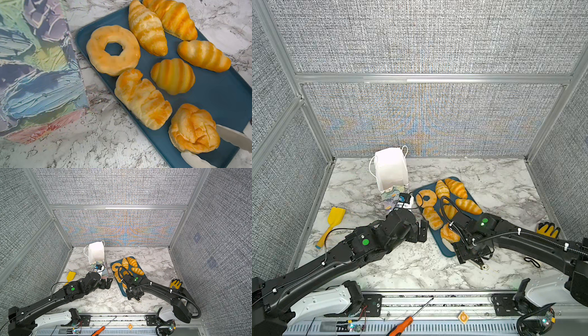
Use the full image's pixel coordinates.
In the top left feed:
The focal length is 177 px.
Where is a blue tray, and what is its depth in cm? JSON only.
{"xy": [227, 97], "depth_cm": 40.2}
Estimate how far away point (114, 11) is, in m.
0.401
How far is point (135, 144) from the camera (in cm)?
31.9
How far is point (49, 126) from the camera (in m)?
0.262
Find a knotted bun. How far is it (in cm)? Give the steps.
Position in the image: (194, 129)
Edges: (169, 136), (215, 122)
Apparent size = sqrt((215 - 169)^2 + (136 - 122)^2) = 48 px
True size: about 8.5 cm
Depth = focal length * true size / apparent size = 177 * 8.5 / 48 = 31.3 cm
